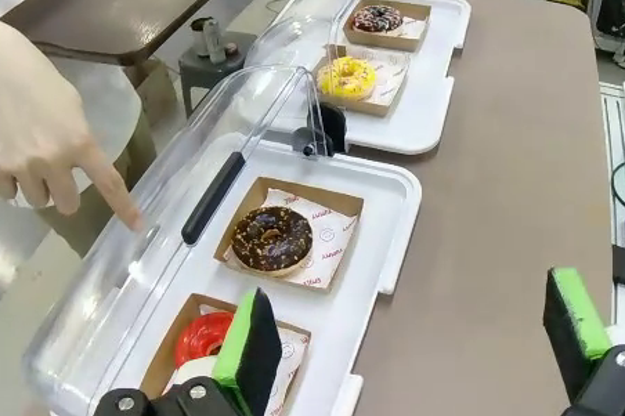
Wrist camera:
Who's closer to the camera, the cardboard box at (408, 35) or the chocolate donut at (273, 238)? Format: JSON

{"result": "chocolate donut"}

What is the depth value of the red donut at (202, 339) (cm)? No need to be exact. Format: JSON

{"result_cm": 46}

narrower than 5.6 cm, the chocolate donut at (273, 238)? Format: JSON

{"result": false}

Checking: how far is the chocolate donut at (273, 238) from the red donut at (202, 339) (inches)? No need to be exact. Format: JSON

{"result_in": 6}

